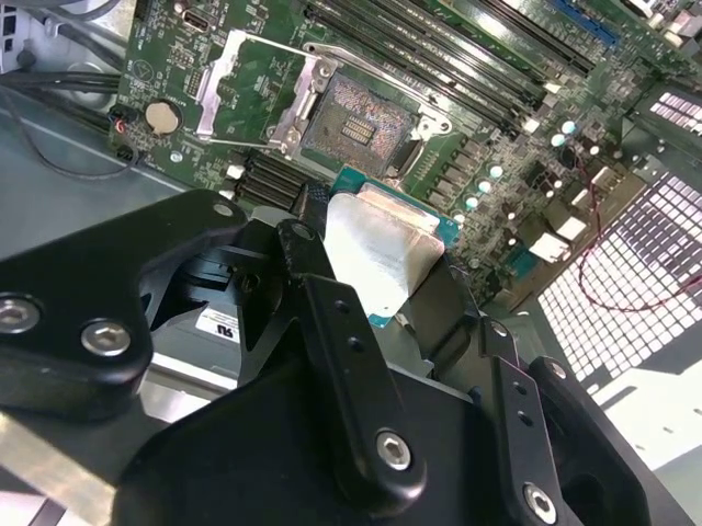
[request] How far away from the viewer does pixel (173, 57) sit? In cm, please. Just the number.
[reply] 25.5
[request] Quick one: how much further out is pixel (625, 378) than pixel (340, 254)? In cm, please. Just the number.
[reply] 6.7
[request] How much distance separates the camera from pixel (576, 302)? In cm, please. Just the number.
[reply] 27.3
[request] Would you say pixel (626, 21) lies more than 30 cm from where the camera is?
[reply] nope
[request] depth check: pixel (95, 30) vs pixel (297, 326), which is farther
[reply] pixel (95, 30)
